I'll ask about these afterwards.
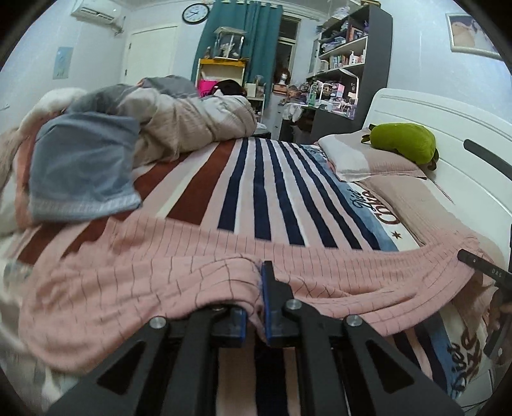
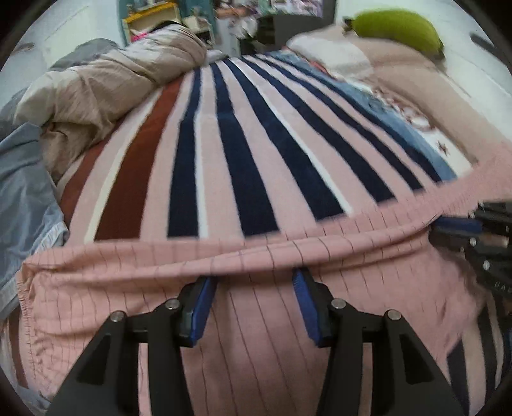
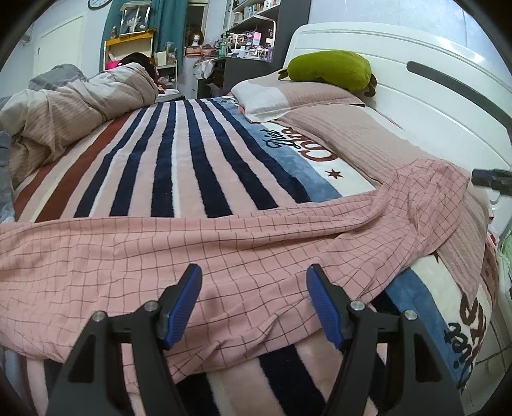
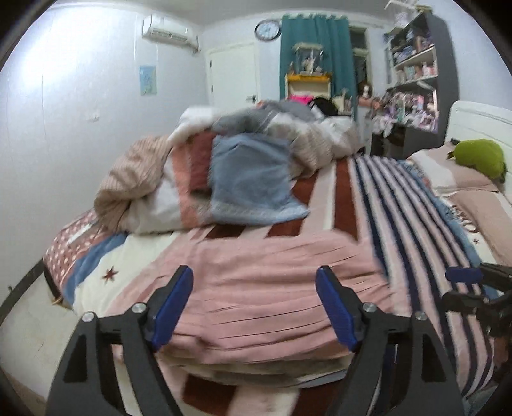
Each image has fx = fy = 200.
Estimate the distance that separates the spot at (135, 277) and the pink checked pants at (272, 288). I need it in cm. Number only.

28.8

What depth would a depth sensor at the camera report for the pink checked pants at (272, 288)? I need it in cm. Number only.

20.6

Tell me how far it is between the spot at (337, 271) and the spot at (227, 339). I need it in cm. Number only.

13.7

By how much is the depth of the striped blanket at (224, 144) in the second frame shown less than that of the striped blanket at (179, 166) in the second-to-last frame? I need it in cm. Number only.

7.4

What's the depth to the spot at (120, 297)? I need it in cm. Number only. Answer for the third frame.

12.8

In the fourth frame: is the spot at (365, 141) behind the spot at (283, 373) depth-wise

yes

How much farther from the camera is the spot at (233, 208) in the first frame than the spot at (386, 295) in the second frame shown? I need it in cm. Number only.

32.6

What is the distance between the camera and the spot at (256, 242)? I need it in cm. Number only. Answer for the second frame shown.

15.8

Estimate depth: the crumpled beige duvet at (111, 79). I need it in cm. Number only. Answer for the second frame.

30.2

